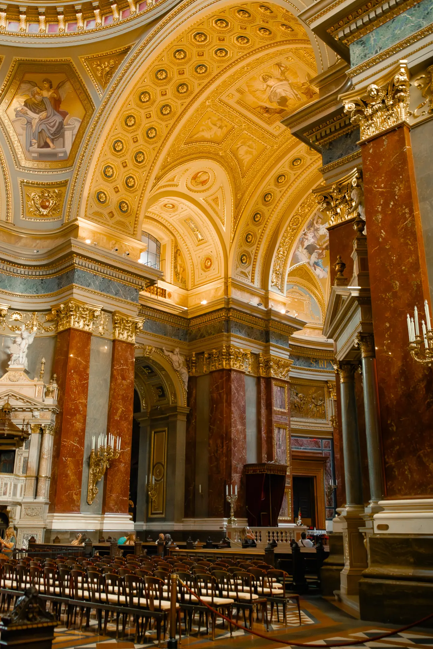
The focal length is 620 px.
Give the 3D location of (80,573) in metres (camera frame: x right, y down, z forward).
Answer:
(-1.64, 3.00, 7.57)

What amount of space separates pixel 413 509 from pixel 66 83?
15915mm

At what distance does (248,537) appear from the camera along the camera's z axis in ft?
56.2

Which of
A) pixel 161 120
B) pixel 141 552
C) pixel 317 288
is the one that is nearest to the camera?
pixel 141 552

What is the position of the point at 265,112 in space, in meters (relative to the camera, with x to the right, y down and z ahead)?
(1.55, -6.69, 19.48)

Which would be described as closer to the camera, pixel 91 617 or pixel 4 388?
pixel 91 617

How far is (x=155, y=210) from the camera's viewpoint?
22630 millimetres

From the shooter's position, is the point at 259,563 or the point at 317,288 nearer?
the point at 259,563

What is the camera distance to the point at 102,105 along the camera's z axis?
1758cm

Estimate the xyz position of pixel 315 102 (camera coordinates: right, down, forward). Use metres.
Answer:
(1.75, -3.91, 10.90)

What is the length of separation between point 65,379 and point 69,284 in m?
2.62

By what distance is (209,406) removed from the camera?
20.9m

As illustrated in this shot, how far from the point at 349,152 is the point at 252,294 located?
11.3 m

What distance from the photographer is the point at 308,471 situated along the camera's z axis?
82.8 feet

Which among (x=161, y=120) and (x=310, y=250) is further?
(x=310, y=250)

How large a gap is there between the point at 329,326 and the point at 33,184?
438 inches

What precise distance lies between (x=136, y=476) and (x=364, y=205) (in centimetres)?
1940

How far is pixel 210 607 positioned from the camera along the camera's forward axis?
6.00m

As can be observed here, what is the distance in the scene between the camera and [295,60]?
16953 millimetres

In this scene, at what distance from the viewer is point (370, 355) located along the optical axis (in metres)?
8.57

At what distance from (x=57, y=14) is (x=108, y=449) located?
484 inches

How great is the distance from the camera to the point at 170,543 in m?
14.5

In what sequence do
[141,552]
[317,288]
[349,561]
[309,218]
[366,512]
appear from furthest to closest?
[317,288], [309,218], [141,552], [349,561], [366,512]
